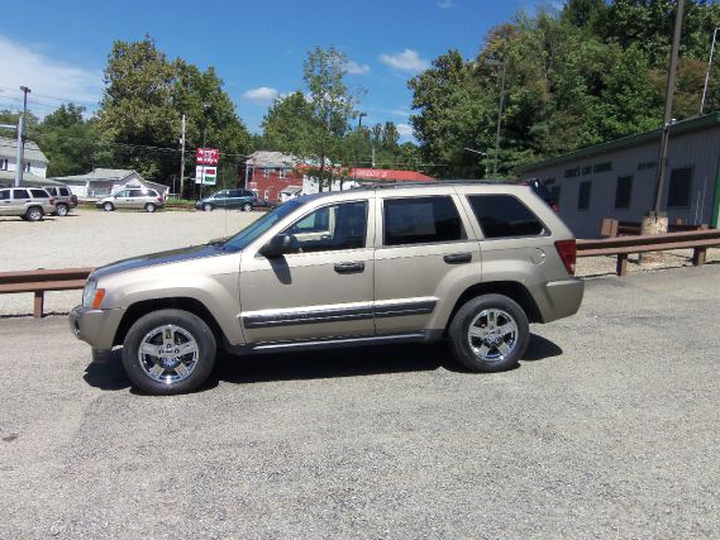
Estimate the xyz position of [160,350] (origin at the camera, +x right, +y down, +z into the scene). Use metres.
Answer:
(-1.74, 0.71, 5.62)

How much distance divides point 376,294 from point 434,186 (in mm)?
1238

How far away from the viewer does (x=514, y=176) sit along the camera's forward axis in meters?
38.7

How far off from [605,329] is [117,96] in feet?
252

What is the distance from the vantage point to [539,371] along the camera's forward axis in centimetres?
615

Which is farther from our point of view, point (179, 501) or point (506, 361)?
point (506, 361)

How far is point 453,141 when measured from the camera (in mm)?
51752

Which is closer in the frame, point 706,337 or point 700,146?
point 706,337

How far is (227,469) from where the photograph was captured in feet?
13.5

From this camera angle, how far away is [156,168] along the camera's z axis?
262 feet

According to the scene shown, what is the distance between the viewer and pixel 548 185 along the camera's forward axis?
101ft

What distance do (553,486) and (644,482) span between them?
21.7 inches

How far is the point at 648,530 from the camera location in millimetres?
3275

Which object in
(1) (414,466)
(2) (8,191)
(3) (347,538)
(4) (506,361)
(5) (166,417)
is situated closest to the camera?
(3) (347,538)

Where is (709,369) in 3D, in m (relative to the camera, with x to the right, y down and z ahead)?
(3.30, 0.94, 5.98)

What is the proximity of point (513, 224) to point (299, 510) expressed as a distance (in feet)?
12.1

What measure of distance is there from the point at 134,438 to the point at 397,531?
2284mm

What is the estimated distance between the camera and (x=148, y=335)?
18.4 ft

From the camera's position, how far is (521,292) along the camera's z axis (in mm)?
6255

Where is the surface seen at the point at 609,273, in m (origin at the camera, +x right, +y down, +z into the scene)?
(4.80, 0.07, 12.24)

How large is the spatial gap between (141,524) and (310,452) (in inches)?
48.0

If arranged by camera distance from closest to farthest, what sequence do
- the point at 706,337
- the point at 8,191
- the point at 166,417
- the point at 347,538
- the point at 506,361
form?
the point at 347,538 < the point at 166,417 < the point at 506,361 < the point at 706,337 < the point at 8,191

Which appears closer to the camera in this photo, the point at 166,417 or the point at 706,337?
the point at 166,417
